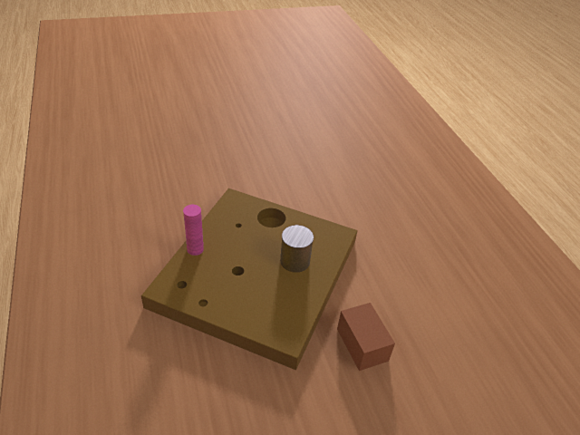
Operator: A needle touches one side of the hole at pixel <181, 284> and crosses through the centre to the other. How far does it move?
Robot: 0.9 cm
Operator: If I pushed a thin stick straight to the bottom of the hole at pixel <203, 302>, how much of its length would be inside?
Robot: 0.3 cm
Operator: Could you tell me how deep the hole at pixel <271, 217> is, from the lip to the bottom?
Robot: 1.4 cm
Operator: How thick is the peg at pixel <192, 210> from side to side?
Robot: 1.6 cm
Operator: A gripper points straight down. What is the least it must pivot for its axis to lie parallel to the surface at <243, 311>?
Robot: 90 deg
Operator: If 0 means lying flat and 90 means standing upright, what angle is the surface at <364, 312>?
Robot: 0 deg
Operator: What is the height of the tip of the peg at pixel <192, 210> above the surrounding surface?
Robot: 5.2 cm
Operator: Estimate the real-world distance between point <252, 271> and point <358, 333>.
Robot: 11.8 cm
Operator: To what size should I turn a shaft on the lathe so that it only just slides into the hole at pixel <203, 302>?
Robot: 0.8 cm
